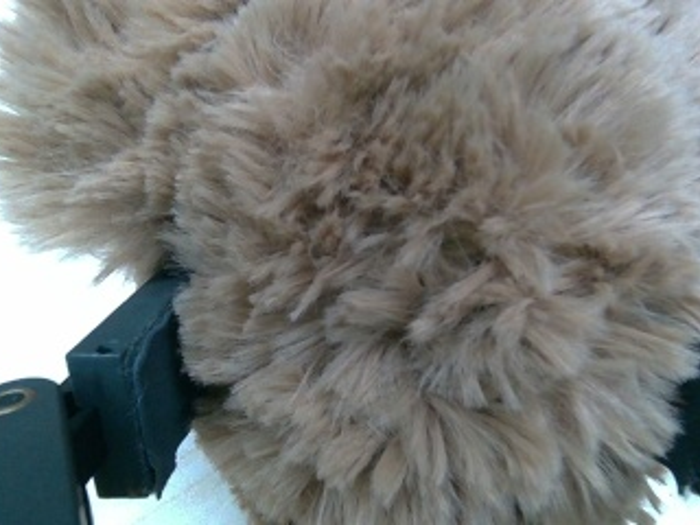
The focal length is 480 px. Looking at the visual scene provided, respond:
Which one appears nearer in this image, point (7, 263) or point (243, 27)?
point (243, 27)

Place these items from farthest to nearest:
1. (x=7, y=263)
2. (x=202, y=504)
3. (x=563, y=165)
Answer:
(x=7, y=263) > (x=202, y=504) > (x=563, y=165)

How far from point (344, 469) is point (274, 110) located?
5.5 centimetres

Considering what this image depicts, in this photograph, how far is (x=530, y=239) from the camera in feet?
0.22

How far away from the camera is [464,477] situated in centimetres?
7.1

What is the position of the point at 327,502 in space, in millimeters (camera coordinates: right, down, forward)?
(-4, 38, 76)

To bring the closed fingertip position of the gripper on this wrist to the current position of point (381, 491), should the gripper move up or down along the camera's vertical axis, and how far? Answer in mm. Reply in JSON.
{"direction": "down", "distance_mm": 27}

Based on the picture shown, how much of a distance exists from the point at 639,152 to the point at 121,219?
3.29 inches

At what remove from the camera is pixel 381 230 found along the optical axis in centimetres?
6.9

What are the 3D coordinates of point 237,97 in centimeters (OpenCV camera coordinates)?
(-1.7, -2.5, 7.2)

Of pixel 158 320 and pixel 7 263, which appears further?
pixel 7 263

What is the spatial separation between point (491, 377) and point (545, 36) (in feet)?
0.16

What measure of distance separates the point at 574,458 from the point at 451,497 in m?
0.02

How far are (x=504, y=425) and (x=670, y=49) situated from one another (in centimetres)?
6.2

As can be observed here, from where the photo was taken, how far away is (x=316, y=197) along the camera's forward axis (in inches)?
2.75

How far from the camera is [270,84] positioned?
0.07 meters

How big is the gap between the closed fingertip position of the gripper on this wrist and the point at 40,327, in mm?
113

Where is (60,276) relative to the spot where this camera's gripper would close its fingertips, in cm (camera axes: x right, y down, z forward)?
(-10.6, -0.3, 4.1)

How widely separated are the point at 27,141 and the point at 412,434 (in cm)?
8.0

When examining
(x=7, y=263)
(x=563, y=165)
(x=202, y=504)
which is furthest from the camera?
(x=7, y=263)

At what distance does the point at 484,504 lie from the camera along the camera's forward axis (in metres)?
0.07

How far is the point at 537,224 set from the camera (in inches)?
2.62

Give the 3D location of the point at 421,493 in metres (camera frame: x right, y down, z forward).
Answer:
(0.011, 0.035, 0.072)

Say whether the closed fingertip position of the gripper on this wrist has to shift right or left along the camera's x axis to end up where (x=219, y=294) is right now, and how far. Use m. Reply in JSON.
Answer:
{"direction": "left", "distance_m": 0.033}

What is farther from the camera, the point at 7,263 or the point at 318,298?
the point at 7,263

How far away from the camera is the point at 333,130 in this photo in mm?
69

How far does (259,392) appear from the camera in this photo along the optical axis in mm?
76
